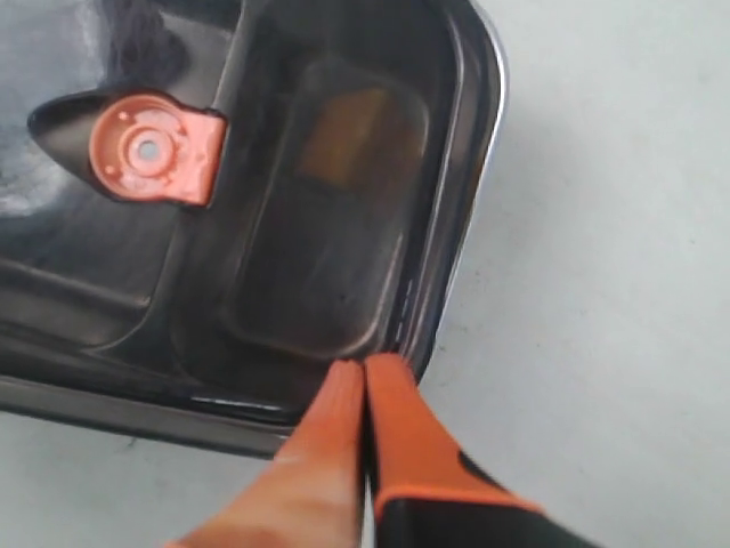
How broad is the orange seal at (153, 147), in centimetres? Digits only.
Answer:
4
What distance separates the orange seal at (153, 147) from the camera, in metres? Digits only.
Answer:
0.17
